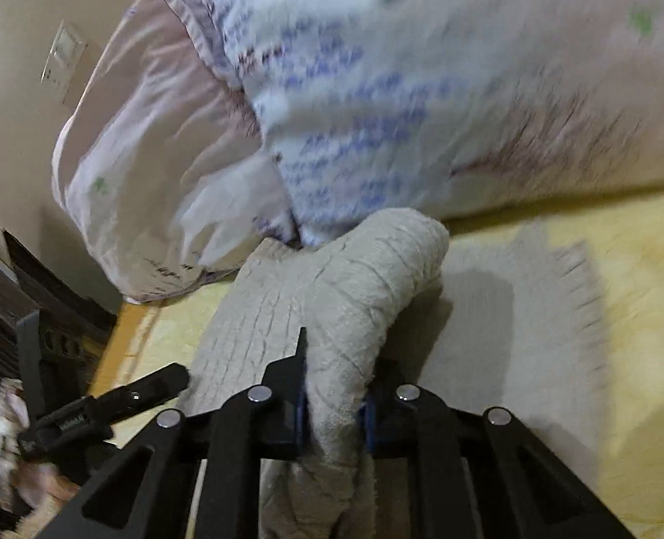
Question: When you look at this photo, can you tell me which of the two, the spot at pixel (288, 40) or the spot at pixel (187, 439), is positioned farther away from the camera that took it?
Answer: The spot at pixel (288, 40).

Question: Please determine how far apart the spot at pixel (515, 359) and the spot at pixel (385, 74) are.
Answer: 0.167 m.

Question: Quick sanity check: the spot at pixel (445, 381) more than 0.06 m out from the camera? Reply YES or NO.
Answer: YES.

Question: Is the spot at pixel (466, 364) nearer the camera than the spot at pixel (469, 163) is? Reply YES or NO.
Answer: YES.

Question: Which one is more in the foreground, the spot at pixel (515, 359) or the spot at pixel (385, 74)?
Answer: The spot at pixel (515, 359).

